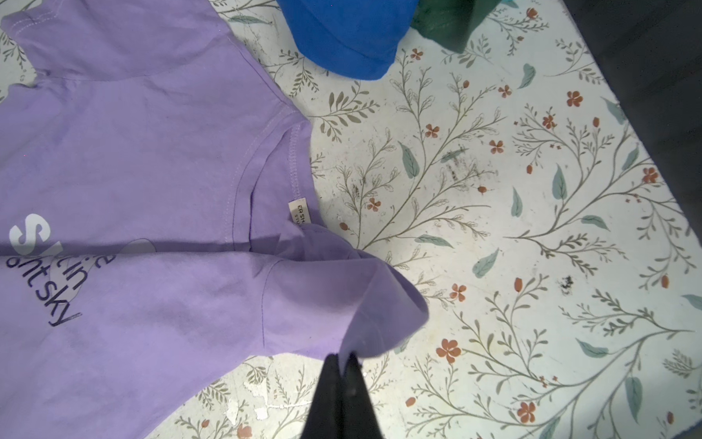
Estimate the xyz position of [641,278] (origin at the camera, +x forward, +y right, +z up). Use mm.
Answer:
(244, 260, -49)

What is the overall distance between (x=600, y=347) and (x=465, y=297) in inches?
4.79

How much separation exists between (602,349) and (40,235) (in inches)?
19.57

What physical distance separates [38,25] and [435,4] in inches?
14.53

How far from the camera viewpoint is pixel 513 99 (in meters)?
0.26

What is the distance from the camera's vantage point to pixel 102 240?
22.5 centimetres

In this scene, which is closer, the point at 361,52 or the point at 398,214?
the point at 361,52

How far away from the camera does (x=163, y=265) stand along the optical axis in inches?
8.44

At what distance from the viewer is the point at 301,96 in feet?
0.82

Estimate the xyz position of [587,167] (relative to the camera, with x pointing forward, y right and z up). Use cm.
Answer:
(25.5, 22.3, 4.6)

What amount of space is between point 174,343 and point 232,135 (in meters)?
0.17

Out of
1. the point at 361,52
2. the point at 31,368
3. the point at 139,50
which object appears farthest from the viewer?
the point at 139,50

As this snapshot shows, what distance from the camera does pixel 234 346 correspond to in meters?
0.21

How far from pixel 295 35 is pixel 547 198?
0.25 meters

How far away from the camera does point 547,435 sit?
22.3cm

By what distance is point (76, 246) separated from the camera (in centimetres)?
22.3

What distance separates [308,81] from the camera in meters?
0.25

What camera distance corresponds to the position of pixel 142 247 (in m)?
0.23

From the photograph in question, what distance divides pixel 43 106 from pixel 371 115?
1.003 feet

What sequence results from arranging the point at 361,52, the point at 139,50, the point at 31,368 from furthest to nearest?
the point at 139,50 > the point at 31,368 > the point at 361,52

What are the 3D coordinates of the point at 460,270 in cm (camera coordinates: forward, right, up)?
(23.7, 9.7, -4.3)

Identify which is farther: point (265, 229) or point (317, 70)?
point (317, 70)

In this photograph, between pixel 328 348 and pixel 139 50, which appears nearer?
pixel 328 348
